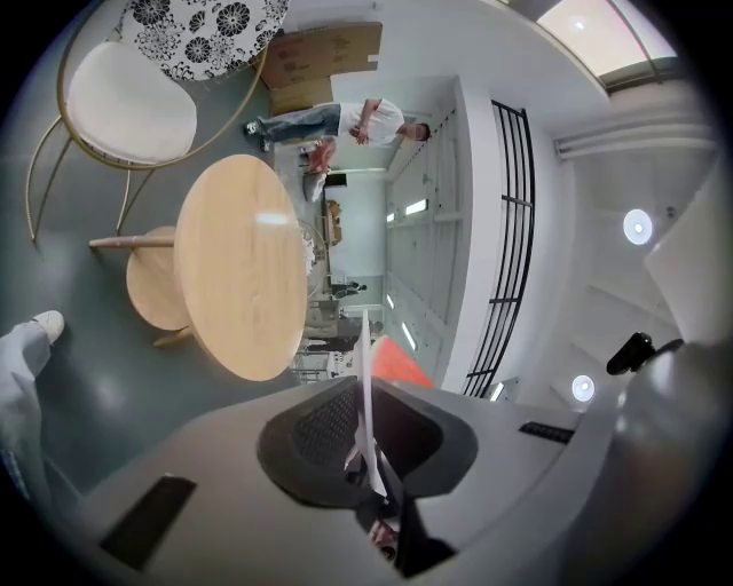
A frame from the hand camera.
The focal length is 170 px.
How far does pixel [420, 144] lie from the point of view of this shot in meters? Leave out the unit.
3.25
Does pixel [345, 191] sit beyond the 10 m mark from the camera?
Nope.
What is the distance between pixel [360, 221] and pixel [505, 272], measured point to point in meters? Leave out the unit.
5.27
How much is the distance from pixel [497, 342] to pixel [345, 191] in meters? Leave out the unit.
6.55
Pixel [360, 221] is how far from the camera in meters? Leave out the unit.
6.28
i need the depth for pixel [365, 187]
In meters, please. Leave out the unit.
5.90
closest to cam between pixel [497, 342] and pixel [505, 272]?
pixel [505, 272]
More than 2.7 m between the camera and pixel [333, 184]?
Yep.
